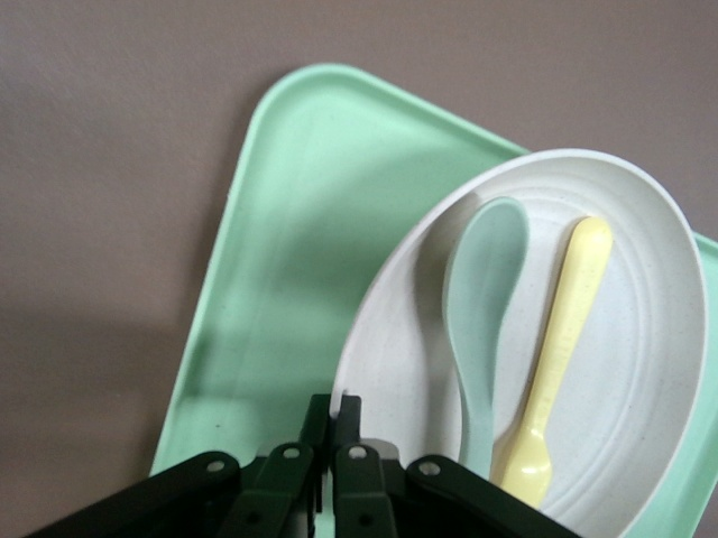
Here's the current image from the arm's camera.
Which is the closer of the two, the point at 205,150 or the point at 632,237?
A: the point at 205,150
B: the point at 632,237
A
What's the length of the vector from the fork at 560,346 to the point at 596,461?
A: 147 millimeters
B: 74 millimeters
B
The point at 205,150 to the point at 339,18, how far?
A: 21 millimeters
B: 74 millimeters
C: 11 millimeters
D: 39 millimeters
B
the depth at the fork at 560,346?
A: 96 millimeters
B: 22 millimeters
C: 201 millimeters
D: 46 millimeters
C
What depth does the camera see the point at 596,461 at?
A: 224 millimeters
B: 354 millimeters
A
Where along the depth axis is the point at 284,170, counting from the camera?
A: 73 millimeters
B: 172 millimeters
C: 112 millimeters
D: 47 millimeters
B
